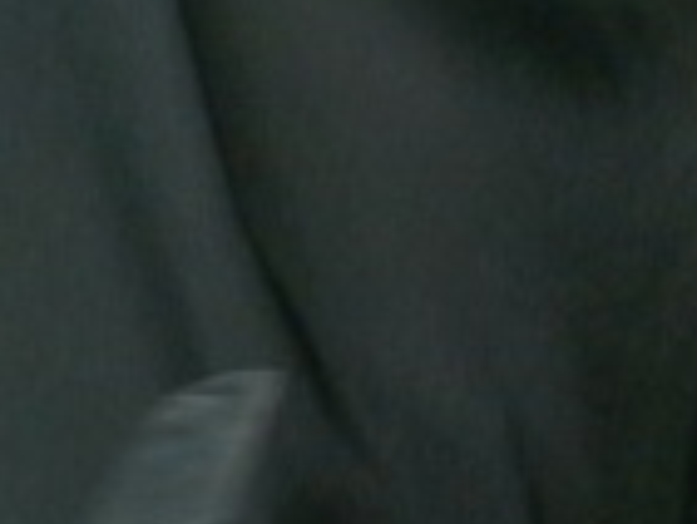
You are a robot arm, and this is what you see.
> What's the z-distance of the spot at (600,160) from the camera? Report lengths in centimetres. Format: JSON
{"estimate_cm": 13}
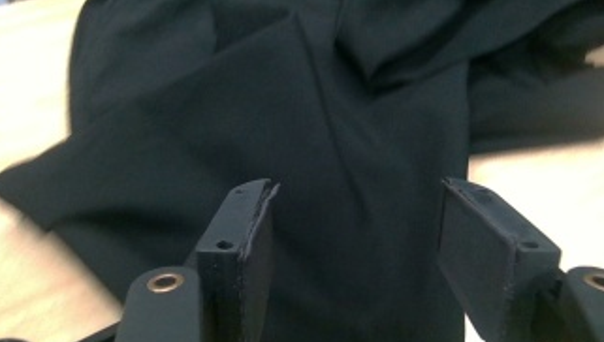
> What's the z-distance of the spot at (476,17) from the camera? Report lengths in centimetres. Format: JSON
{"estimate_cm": 26}
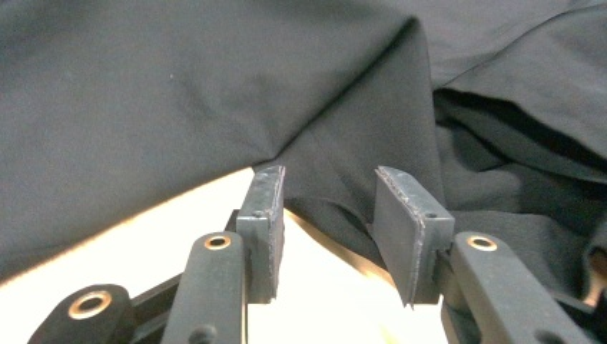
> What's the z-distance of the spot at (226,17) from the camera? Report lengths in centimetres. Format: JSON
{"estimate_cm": 18}
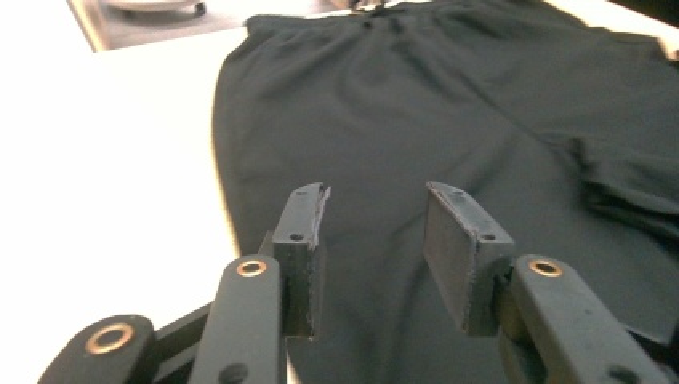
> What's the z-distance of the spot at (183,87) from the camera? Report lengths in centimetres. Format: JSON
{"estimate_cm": 32}
